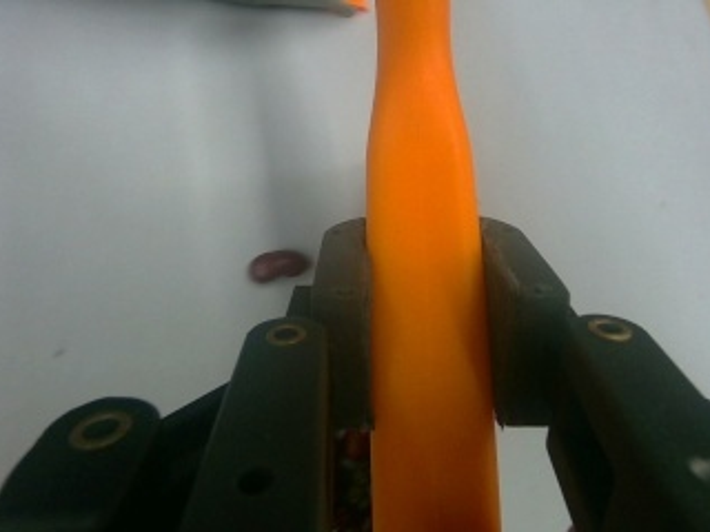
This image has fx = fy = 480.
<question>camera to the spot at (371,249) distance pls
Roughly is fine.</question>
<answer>It's roughly 9cm from the lens.</answer>
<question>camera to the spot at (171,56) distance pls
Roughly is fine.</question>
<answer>It's roughly 16cm from the lens.</answer>
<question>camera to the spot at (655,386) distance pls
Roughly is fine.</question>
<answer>It's roughly 6cm from the lens.</answer>
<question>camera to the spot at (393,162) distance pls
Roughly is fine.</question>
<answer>It's roughly 8cm from the lens.</answer>
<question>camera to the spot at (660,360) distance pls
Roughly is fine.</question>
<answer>It's roughly 6cm from the lens.</answer>
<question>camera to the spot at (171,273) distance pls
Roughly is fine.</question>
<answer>It's roughly 14cm from the lens.</answer>
